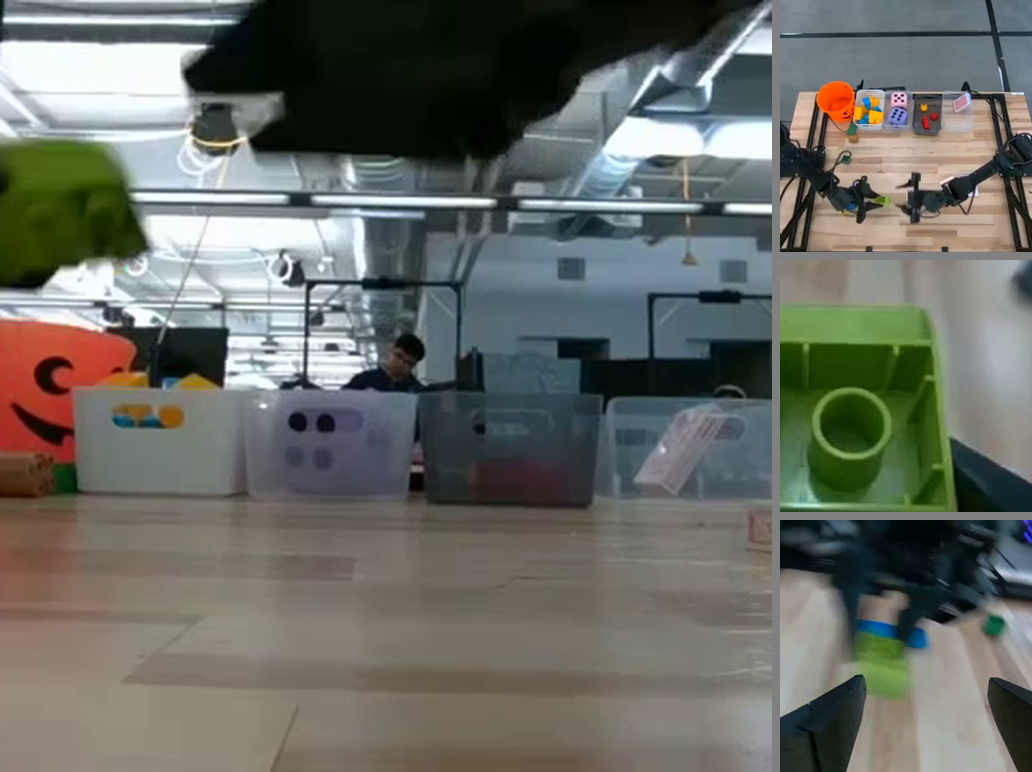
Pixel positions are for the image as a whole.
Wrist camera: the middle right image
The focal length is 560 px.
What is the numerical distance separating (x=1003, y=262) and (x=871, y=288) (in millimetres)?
134

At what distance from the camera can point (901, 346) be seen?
4.10 inches

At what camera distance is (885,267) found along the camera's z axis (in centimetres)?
33.1

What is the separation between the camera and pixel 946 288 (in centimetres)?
34.9

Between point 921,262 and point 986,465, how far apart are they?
0.27m

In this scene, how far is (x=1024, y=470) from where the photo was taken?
28.1 cm

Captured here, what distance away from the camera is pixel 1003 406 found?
0.30 metres

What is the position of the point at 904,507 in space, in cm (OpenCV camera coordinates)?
(-0.1, 1.9, 9.0)

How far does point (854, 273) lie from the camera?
1.020 feet

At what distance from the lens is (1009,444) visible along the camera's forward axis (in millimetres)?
287

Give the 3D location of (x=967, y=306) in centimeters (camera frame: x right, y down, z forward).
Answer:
(3.5, -4.8, 34.8)

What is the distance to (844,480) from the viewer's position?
0.10 m
